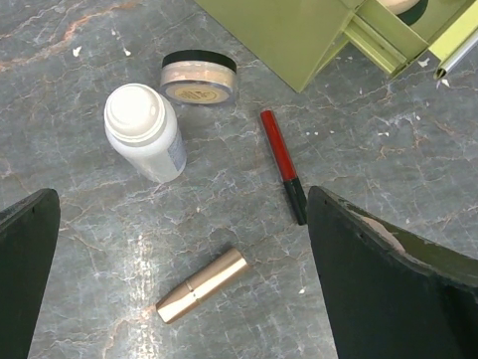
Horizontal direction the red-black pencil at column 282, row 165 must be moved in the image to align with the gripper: left.
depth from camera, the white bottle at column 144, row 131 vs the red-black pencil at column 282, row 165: closer
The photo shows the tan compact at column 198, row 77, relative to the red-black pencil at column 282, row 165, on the left.
